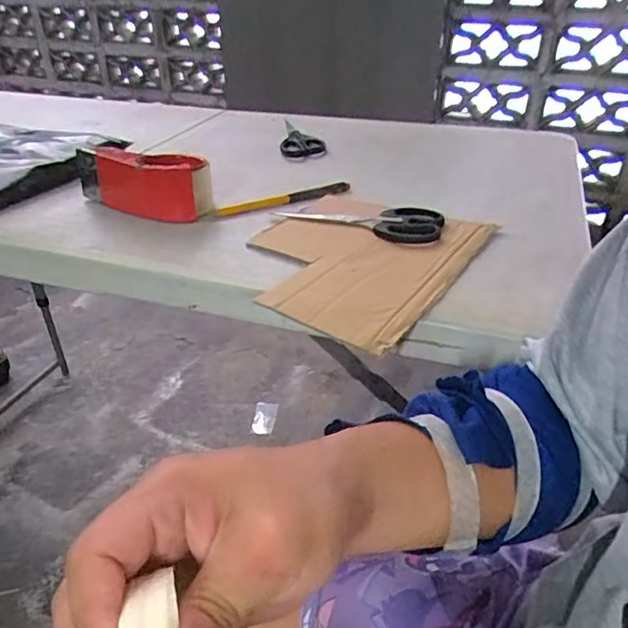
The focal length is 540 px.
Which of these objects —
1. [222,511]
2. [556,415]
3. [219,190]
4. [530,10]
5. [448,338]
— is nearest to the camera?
[222,511]

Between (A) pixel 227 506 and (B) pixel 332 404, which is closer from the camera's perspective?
(A) pixel 227 506

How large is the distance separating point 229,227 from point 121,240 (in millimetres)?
110

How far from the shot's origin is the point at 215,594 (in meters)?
0.187

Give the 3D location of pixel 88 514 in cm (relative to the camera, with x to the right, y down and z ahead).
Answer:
(-49.0, 43.6, 117.0)

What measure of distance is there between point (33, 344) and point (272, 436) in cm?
93.1

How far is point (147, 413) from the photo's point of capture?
1.495 metres

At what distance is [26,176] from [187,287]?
338mm

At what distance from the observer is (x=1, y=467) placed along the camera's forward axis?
1.319 metres

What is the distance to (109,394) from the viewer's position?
5.175ft

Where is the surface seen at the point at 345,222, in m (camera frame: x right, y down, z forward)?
(0.033, -0.096, 0.564)

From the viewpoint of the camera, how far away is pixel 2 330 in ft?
6.276

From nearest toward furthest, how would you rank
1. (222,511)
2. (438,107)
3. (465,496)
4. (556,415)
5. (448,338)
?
(222,511)
(465,496)
(556,415)
(448,338)
(438,107)

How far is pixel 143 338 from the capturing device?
1.776m

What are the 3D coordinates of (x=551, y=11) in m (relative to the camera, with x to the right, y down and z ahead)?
(0.952, -1.214, 2.161)

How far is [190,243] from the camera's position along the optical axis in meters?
0.542

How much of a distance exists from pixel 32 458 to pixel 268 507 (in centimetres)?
136.9

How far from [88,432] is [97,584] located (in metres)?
1.379

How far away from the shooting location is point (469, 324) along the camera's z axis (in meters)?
0.412

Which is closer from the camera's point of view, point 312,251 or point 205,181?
point 312,251

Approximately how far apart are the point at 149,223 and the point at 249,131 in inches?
17.43

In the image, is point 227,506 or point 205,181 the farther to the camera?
point 205,181

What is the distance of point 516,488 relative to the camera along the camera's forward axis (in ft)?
0.969
